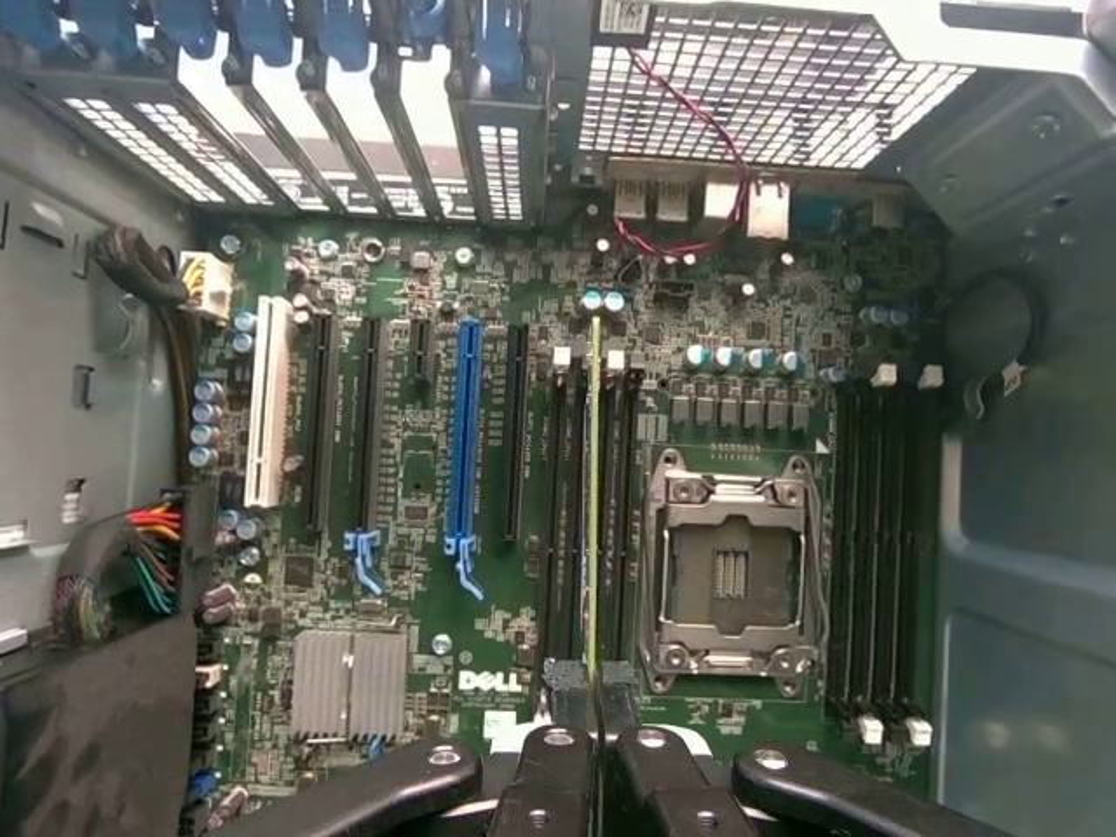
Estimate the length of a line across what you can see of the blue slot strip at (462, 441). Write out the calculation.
Actual size ≈ 11.0 cm
Edges: (462, 321), (463, 588)
Size in pixels = √((463 - 462)² + (588 - 321)²) = 267 px
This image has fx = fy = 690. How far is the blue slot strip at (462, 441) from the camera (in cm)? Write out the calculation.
Depth = focal length × actual size / size in pixels = 690 × 11.0 / 267 = 28.4 cm
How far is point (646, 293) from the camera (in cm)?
30.1
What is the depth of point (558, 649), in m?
0.290
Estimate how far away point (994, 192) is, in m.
0.227
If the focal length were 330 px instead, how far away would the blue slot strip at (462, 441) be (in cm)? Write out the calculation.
Depth = focal length × actual size / size in pixels = 330 × 11.0 / 267 = 13.6 cm
